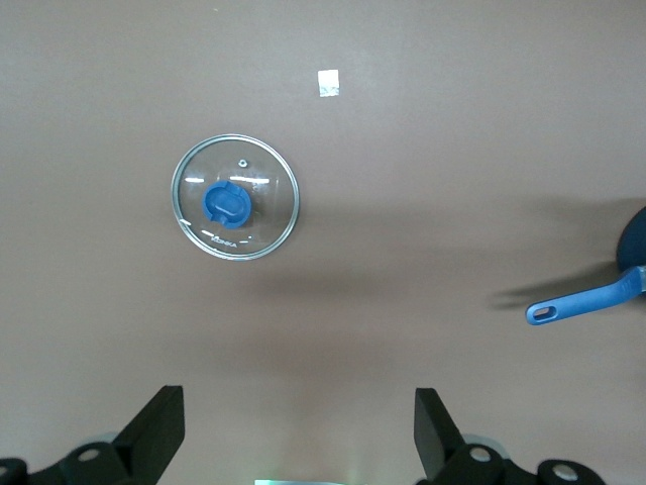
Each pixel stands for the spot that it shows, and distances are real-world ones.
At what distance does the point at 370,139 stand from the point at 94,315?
480 millimetres

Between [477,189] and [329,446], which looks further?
[329,446]

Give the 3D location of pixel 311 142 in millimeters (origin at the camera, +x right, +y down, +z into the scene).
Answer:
(-19, -137, 515)

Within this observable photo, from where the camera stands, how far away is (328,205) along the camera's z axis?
53.8 cm

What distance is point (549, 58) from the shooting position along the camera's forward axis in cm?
48.6

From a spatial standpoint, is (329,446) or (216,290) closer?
(216,290)

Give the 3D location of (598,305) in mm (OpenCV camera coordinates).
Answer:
(330, 71, 471)

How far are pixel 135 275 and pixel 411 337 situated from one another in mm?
418

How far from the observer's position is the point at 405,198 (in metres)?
0.535

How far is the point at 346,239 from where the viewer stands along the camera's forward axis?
21.71 inches

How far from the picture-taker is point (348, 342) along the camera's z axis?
1.952ft

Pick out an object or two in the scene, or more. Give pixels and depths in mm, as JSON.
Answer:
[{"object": "lid", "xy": [233, 210], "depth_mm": 483}]

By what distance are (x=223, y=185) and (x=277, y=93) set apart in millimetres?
139

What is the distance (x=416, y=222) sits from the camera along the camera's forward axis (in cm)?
54.5

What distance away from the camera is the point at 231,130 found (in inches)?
20.11

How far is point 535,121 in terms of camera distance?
507 millimetres

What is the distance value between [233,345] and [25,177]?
0.369 meters

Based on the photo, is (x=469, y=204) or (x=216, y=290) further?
(x=216, y=290)
